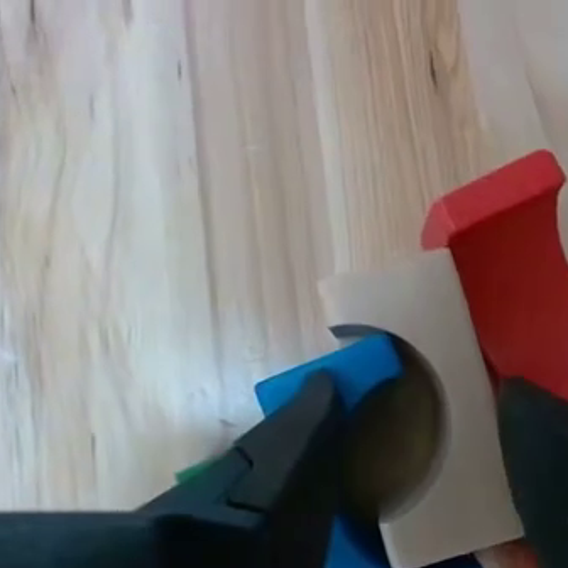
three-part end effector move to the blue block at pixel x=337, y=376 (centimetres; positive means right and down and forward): (-1.5, -1.1, -0.9)
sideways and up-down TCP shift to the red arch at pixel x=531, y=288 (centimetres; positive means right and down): (+2.2, -2.3)
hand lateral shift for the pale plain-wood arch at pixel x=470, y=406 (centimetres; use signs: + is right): +0.8
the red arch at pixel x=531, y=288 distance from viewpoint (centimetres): 10.6
